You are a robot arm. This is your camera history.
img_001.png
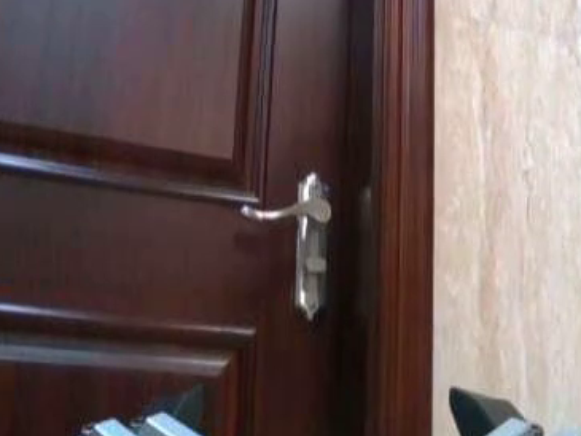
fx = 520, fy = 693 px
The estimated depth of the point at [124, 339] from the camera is 635 millimetres.
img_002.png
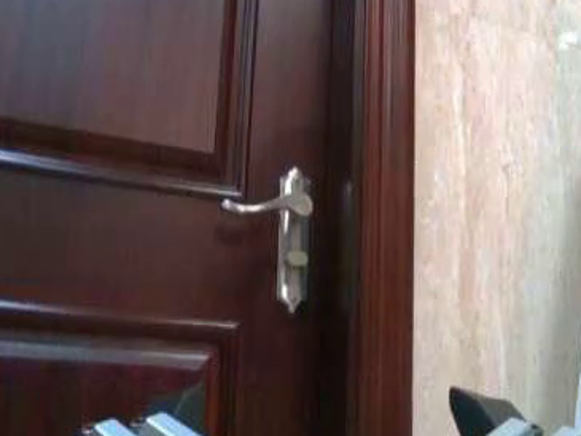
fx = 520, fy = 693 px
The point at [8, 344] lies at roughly 604 millimetres from the camera.
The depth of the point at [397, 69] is 653 millimetres.
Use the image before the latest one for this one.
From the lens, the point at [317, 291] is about 685 millimetres away.
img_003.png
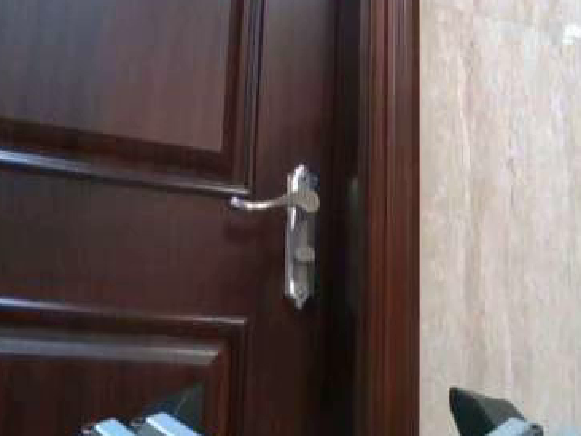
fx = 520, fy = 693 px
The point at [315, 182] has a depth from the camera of 727 millimetres.
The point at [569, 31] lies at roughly 761 millimetres from the camera.
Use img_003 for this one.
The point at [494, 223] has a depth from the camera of 679 millimetres.
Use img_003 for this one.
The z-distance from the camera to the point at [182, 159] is 694 millimetres.
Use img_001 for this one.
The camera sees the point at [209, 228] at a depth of 678 millimetres.
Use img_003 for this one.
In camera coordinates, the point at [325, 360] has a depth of 690 millimetres.
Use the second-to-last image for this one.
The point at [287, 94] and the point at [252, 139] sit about 72 millimetres from each other.
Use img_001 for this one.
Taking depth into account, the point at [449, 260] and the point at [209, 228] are 307 millimetres apart.
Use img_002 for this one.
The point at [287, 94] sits 736 millimetres from the camera.
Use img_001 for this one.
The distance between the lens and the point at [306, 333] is 684 millimetres.
